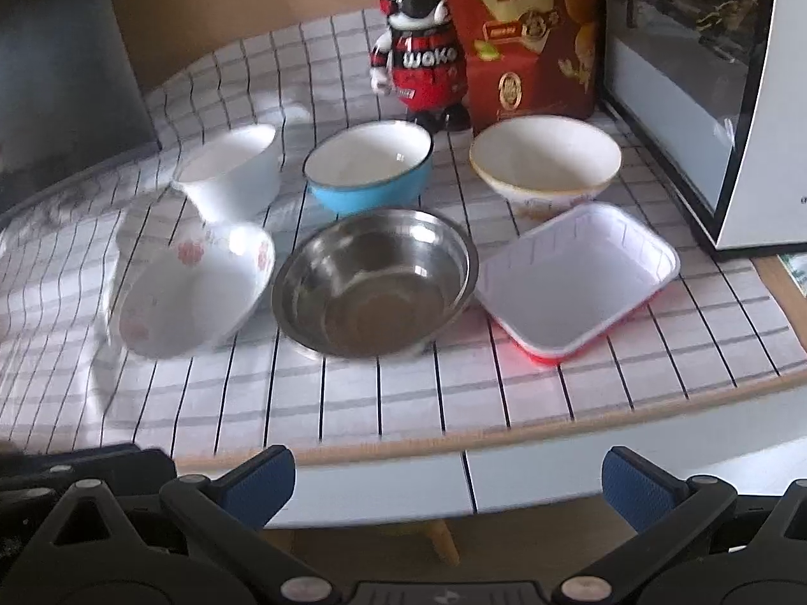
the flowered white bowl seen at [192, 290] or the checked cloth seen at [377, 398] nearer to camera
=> The checked cloth.
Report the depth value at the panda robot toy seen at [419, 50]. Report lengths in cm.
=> About 49 centimetres.
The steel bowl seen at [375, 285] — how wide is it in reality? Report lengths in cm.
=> About 18 centimetres.
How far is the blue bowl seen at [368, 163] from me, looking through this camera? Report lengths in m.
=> About 0.53 metres.
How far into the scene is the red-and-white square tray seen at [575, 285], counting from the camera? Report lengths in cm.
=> About 41 centimetres.
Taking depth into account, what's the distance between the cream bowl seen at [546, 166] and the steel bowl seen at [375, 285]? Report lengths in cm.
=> About 24 centimetres.
